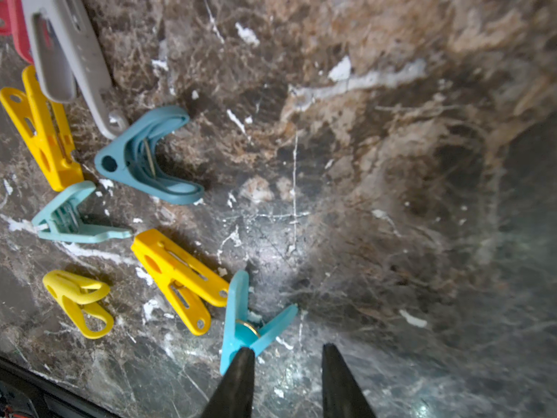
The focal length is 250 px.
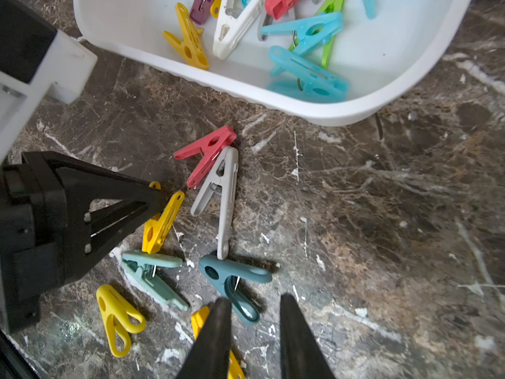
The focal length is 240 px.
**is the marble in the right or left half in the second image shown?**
right

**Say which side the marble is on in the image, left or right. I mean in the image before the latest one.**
right

